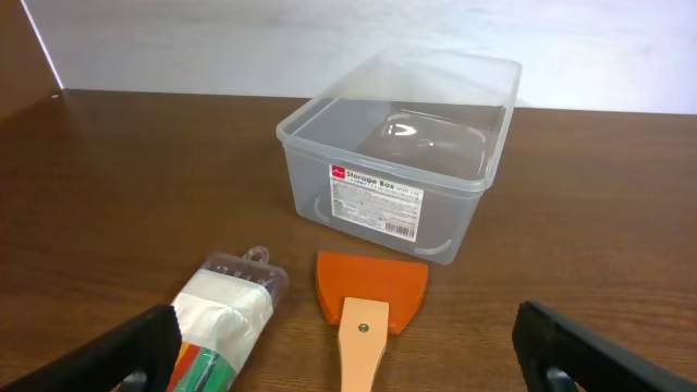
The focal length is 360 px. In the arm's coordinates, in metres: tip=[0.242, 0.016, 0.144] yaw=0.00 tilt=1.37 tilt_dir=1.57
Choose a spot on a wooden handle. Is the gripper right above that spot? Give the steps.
Wooden handle: at (370, 299)
Going straight down, the gripper lands: below the image
Error right in the image: about 0.020 m
Error up in the image: about 0.114 m
Image right, in the arm's axes = (cos(yaw), sin(yaw)) = (cos(0.00), sin(0.00)) = (1.000, 0.000)
Image up, in the arm's axes = (-sin(yaw), cos(yaw)) = (0.000, 1.000)
Move = error right * image right + error up * image up = 0.020 * (1.000, 0.000) + 0.114 * (0.000, 1.000) = (0.020, 0.114) m
Goal = tip + move = (0.242, 0.016) + (0.020, 0.114) = (0.262, 0.130) m
Length of the move = sqrt(0.020^2 + 0.114^2) = 0.116 m
Lined up (within 0.02 m)? 0.116 >= 0.02, so no
